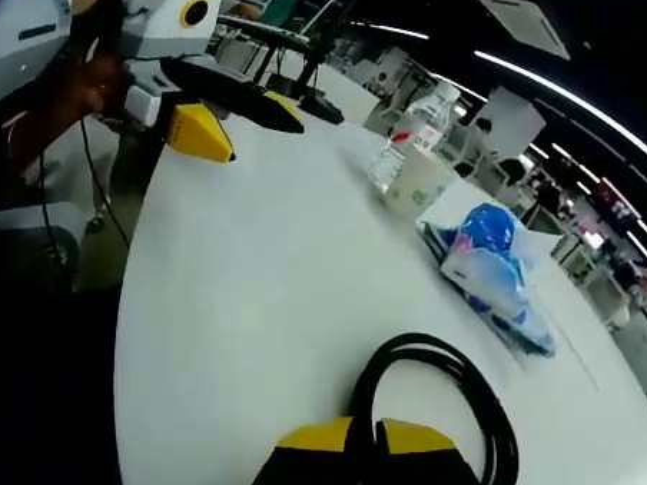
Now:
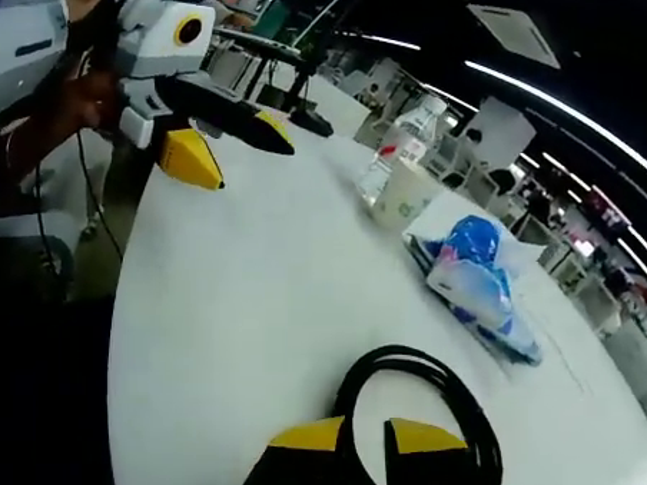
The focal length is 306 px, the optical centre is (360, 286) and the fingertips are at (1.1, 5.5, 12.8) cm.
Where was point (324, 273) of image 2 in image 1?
[337, 261]
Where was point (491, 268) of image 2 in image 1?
[507, 256]
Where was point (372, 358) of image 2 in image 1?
[391, 347]
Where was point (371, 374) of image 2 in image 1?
[390, 363]
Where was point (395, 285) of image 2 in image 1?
[409, 274]
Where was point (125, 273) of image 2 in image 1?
[132, 262]
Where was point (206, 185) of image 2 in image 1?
[216, 158]
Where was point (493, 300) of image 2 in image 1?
[508, 289]
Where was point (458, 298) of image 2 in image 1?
[473, 286]
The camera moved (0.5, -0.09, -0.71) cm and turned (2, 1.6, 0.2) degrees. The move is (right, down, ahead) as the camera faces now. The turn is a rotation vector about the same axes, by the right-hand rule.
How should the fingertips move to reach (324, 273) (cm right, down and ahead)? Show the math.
Match in image 1: (337, 261)
Lens distortion: small
Corrected for the turn = (337, 261) rotated by (-2, -1.6, -0.2) degrees = (328, 272)
Shift in x = 328 − 324 = 4 px, too small to triangulate
Depth ≈ 25.5 cm
Right of the camera = (x − centre x) × depth / focal length = (324 − 360) × 25.5 / 306 = -3.0 cm
Down from the camera = (y − centre y) × depth / focal length = (273 − 286) × 25.5 / 306 = -1.1 cm
From the fingertips = (right, down, depth) − fingertips = (-3.0, -1.1, 25.5) − (1.1, 5.5, 12.8) = (-4.1, -6.6, 12.7) cm
Would the fingertips close on that exact spot? no
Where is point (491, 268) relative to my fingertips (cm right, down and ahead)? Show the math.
Match in image 1: (507, 256)
Lens distortion: too large to triangulate
Depth ≈ 30.0 cm
Right of the camera ≈ 13.8 cm
Down from the camera ≈ -1.9 cm
From the fingertips = (right, down, depth) − fingertips = (13.8, -1.9, 30.0) − (1.1, 5.5, 12.8) = (12.7, -7.4, 17.2) cm
Would the fingertips close on that exact spot? no
